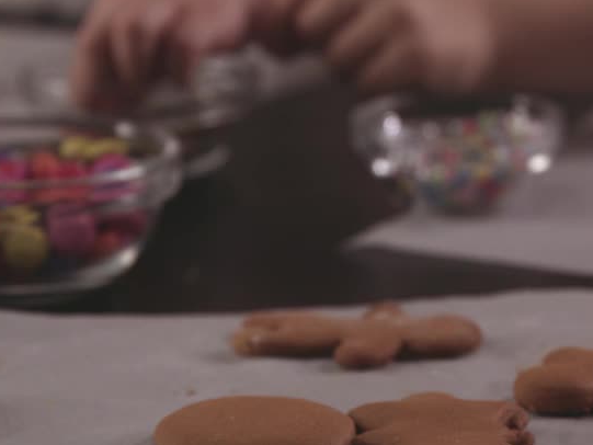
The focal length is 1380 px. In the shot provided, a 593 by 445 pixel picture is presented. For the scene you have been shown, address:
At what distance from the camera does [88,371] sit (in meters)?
0.69

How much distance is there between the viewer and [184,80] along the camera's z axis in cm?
117

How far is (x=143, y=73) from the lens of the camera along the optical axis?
116 centimetres

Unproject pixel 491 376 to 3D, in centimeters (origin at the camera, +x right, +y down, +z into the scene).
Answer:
(9, 7, 67)

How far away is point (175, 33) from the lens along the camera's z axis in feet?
3.80

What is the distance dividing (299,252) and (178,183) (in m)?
0.09

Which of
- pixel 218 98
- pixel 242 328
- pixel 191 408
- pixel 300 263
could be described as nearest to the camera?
pixel 191 408

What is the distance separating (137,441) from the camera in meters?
0.60

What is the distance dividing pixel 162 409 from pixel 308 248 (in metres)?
0.27

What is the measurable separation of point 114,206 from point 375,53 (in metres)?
0.44

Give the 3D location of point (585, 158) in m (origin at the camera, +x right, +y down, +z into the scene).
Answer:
(0.24, -0.05, 1.15)

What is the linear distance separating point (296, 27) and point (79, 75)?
7.9 inches

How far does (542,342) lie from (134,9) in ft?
1.91

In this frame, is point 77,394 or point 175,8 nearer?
point 77,394

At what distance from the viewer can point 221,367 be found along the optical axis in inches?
27.1

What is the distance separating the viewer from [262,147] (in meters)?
1.17

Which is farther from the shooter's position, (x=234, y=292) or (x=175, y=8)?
(x=175, y=8)

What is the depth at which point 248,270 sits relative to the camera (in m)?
0.85

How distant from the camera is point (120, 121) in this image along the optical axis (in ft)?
3.32

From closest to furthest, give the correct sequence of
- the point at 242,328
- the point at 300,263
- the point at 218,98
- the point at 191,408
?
the point at 191,408, the point at 242,328, the point at 300,263, the point at 218,98

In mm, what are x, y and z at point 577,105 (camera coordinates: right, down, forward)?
(272, -113, 1338)

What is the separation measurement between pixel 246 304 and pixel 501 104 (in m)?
0.40
